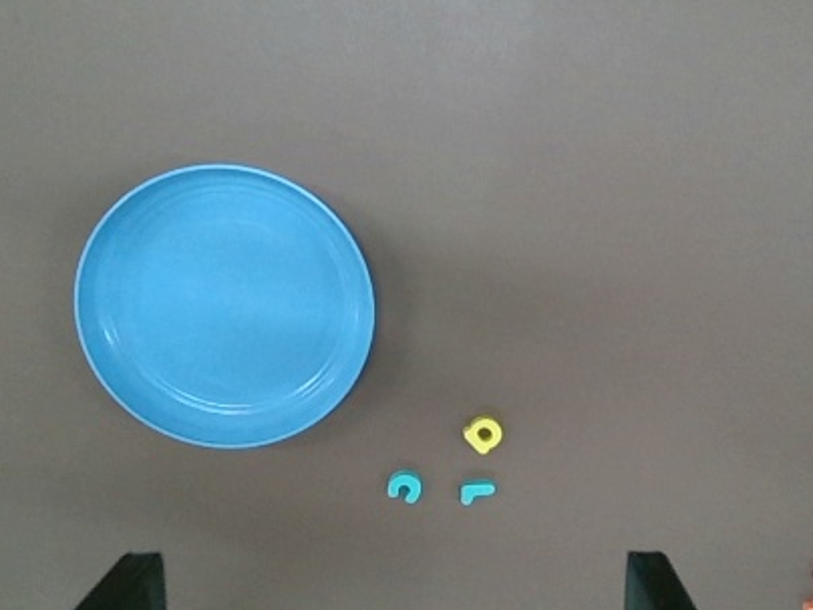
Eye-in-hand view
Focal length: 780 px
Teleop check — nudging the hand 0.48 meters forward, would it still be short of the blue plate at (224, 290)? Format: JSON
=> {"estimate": false}
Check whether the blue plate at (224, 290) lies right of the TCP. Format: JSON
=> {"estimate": false}
